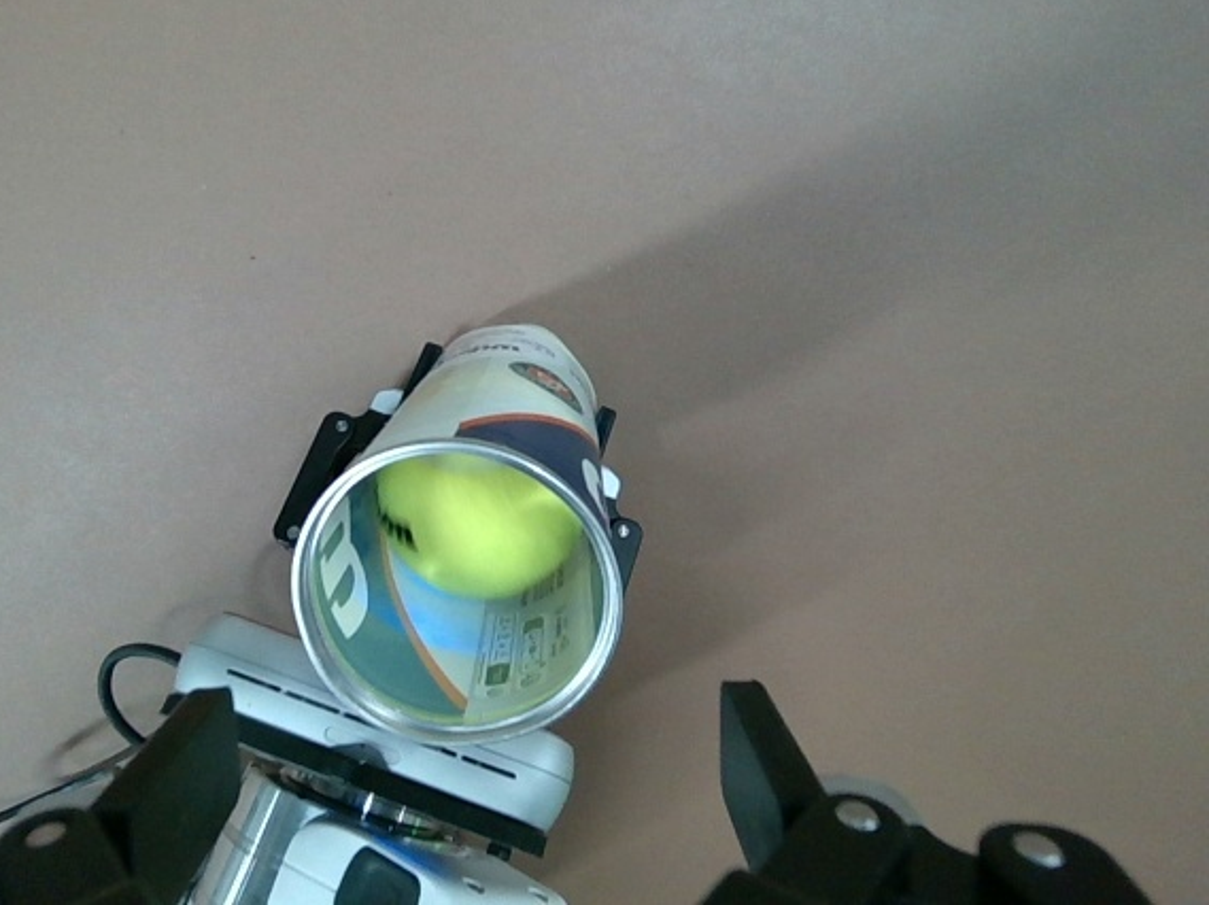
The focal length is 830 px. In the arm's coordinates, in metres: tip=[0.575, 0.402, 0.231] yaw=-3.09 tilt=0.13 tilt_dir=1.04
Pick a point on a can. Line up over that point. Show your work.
Can: pixel (440, 666)
Going straight down, the gripper lands at: (511, 553)
Gap right in the picture ≈ -0.017 m
Gap up in the picture ≈ -0.024 m
Picture right, in the arm's axes = (cos(yaw), sin(yaw)) = (cos(-3.09), sin(-3.09)) = (-0.999, -0.052)
Picture up, in the arm's axes = (-sin(yaw), cos(yaw)) = (0.052, -0.999)
Move = gap right · picture right + gap up · picture up = -0.017 · (-0.999, -0.052) + (-0.024) · (0.052, -0.999) = (0.016, 0.025) m
Target = tip + move = (0.575, 0.402) + (0.016, 0.025) = (0.591, 0.427) m
Distance to move = √(0.016² + 0.025²) = 0.030 m
Lined up before the move (within 0.02 m)? 0.030 ≥ 0.02, so no
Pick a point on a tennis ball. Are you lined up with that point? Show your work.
Tennis ball: pixel (479, 527)
Going straight down, the gripper lands at: (511, 553)
Gap right in the picture ≈ -0.009 m
Gap up in the picture ≈ 0.007 m
Picture right, in the arm's axes = (cos(yaw), sin(yaw)) = (cos(-3.09), sin(-3.09)) = (-0.999, -0.052)
Picture up, in the arm's axes = (-sin(yaw), cos(yaw)) = (0.052, -0.999)
Move = gap right · picture right + gap up · picture up = -0.009 · (-0.999, -0.052) + 0.007 · (0.052, -0.999) = (0.009, -0.007) m
Target = tip + move = (0.575, 0.402) + (0.009, -0.007) = (0.584, 0.395) m
Distance to move = √(0.009² + (-0.007)²) = 0.011 m
Lined up (within 0.02 m)? 0.011 < 0.02, so yes
